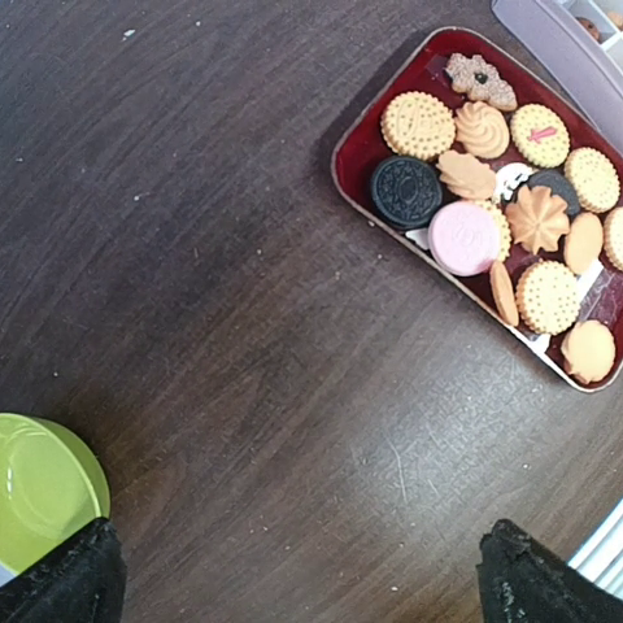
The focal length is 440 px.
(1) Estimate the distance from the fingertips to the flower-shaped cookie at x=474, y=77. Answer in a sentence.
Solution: From the fingertips, the distance to the flower-shaped cookie at x=474, y=77 comes to 29.9 centimeters.
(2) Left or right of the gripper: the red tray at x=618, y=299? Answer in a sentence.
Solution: Relative to the gripper, the red tray is on the right.
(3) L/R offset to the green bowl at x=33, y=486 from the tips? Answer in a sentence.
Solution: The lateral move that lines the hand up with the green bowl is 18.5 centimeters to the left.
